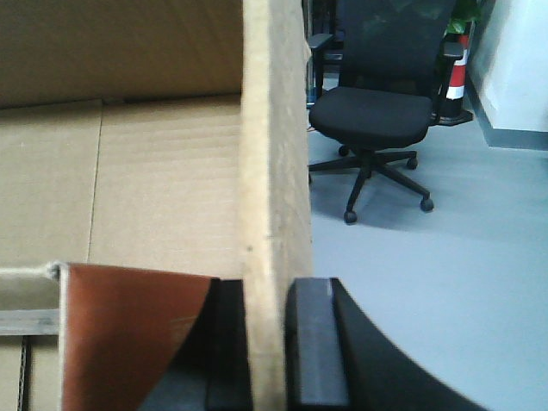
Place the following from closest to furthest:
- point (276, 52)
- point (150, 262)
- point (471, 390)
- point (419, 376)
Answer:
point (419, 376) → point (276, 52) → point (150, 262) → point (471, 390)

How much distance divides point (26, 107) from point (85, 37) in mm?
114

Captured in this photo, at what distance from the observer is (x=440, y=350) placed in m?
1.413

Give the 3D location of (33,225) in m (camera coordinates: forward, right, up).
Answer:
(0.323, -0.180, -0.015)

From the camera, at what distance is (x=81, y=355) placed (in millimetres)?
121

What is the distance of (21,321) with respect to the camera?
0.199 metres

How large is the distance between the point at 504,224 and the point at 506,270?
9.89 inches

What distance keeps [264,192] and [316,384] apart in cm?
3.7

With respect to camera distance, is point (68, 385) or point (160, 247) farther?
point (160, 247)

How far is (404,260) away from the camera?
1681 millimetres

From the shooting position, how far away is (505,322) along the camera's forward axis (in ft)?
4.808

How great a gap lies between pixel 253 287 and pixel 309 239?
0.100 meters

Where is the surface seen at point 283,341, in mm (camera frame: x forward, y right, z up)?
(85, 2, -27)

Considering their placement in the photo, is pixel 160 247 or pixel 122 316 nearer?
pixel 122 316

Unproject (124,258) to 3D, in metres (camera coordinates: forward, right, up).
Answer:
(0.281, -0.097, -0.034)

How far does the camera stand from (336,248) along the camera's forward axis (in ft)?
5.750

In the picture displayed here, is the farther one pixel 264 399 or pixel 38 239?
pixel 38 239

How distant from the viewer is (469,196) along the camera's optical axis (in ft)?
6.327

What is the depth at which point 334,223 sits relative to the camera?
1.868 m

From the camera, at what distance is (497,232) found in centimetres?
175.9

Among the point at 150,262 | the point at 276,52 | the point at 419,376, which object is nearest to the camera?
the point at 419,376

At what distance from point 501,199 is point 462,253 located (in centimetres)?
40.0

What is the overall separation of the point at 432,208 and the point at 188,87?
1753 millimetres
